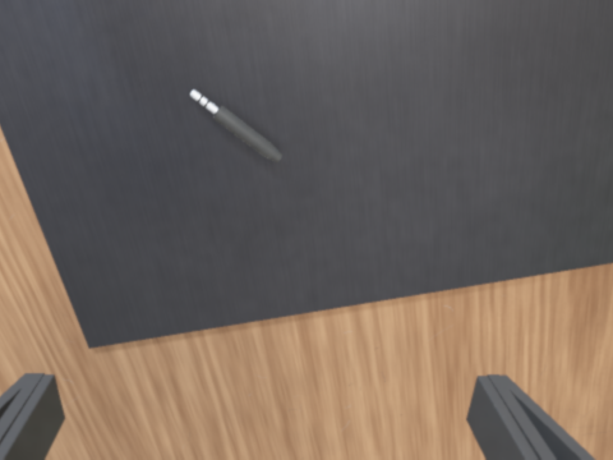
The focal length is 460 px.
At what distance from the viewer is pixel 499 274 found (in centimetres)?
26.1

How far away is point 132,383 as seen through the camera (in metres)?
0.266

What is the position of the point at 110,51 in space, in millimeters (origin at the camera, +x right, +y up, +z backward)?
(-85, 77, -192)

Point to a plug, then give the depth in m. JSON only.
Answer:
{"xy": [239, 128], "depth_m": 0.205}

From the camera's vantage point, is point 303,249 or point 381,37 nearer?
point 381,37

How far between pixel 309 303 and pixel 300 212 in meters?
0.054

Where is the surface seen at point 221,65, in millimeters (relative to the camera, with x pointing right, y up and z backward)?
(-38, 72, -200)

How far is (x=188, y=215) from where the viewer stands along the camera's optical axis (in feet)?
0.740

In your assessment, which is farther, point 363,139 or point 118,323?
point 118,323

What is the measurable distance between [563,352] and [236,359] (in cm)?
19.9

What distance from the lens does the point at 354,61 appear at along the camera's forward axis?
0.206 metres

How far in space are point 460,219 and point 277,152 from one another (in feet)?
0.337

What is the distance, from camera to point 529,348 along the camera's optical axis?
0.289m

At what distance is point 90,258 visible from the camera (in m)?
0.228

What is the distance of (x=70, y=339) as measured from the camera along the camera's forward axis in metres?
0.249

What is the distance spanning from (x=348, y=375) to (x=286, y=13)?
0.203m

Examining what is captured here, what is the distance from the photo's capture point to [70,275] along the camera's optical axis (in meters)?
0.231
